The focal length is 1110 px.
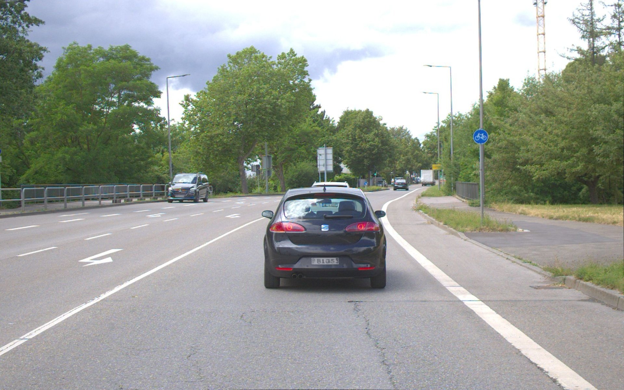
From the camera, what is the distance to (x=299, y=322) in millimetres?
12065

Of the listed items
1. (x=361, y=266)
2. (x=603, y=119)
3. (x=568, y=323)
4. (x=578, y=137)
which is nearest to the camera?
(x=568, y=323)

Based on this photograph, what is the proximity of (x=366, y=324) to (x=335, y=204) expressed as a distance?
5377mm

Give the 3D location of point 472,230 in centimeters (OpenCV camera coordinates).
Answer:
(445, 106, 3041)

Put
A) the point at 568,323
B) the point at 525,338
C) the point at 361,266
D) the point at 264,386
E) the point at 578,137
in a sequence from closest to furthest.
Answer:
1. the point at 264,386
2. the point at 525,338
3. the point at 568,323
4. the point at 361,266
5. the point at 578,137

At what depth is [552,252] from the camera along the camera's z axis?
75.7 ft

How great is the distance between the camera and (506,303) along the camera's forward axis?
14135 mm

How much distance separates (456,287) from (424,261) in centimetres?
510

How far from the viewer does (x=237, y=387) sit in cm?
832

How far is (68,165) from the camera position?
7704 cm

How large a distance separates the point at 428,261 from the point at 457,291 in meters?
5.65

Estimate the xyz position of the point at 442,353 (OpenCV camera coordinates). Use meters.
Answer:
(1.20, 1.46, 10.06)

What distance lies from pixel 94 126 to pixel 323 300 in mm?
63971

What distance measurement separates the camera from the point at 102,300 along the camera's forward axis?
567 inches

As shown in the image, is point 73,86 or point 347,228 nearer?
point 347,228

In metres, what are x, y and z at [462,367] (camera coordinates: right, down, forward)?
(1.27, 1.45, 9.26)

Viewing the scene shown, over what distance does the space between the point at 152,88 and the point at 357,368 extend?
71486mm

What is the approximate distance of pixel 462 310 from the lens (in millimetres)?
13410

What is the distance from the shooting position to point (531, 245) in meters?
25.7

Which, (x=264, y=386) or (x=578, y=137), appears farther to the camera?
(x=578, y=137)

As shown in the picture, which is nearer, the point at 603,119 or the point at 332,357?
the point at 332,357

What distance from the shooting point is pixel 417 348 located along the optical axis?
10304 millimetres

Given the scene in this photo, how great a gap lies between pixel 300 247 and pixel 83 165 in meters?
65.1
